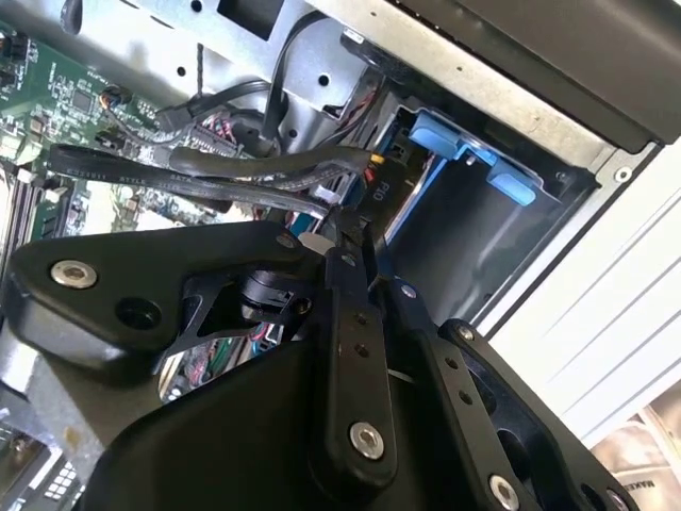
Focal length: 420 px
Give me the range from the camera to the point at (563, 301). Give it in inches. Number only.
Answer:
13.5
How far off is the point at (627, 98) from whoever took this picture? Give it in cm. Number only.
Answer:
11.8
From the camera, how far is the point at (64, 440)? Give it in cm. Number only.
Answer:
6.4
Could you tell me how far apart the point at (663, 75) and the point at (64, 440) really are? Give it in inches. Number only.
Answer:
6.4
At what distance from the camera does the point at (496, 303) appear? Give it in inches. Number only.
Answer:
6.2
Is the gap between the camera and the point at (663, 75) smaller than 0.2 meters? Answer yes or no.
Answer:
yes
